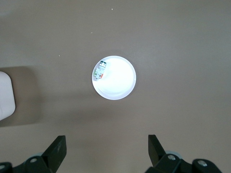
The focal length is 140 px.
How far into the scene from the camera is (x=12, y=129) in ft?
2.051

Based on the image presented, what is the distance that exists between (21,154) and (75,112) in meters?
0.324

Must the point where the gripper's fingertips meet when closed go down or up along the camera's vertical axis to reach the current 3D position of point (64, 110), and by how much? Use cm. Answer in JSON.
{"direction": "down", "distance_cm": 4.4}

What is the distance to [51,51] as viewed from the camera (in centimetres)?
59.4

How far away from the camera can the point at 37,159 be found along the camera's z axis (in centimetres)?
10.5

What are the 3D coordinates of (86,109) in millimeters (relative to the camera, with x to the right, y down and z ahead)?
(-131, 99, 618)

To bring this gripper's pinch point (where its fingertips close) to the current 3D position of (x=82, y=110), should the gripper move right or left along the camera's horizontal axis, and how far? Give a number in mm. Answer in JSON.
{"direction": "left", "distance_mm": 137}

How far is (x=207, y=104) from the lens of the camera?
61.6 centimetres

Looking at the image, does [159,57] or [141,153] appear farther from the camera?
[141,153]

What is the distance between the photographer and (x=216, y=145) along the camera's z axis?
0.634m

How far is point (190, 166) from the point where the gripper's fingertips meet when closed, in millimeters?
90

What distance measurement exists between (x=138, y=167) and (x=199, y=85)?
0.460 meters

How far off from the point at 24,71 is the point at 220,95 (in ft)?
2.849

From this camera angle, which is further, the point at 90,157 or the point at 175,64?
the point at 90,157

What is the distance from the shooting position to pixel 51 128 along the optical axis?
625mm

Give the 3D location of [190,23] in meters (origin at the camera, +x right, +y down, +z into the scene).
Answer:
(0.314, -0.270, 0.584)

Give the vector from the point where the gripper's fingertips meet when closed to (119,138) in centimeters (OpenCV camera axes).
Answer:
(2.4, 17.5, 46.7)

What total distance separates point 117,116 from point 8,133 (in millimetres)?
498

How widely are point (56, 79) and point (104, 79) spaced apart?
0.686ft

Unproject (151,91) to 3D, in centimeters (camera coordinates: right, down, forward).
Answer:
(15.3, 2.0, 61.1)

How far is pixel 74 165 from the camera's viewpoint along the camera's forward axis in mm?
642

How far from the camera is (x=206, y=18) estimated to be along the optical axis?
582 mm

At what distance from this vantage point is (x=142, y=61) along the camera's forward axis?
599 millimetres

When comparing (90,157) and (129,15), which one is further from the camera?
(90,157)

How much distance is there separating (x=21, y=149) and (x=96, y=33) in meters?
0.622
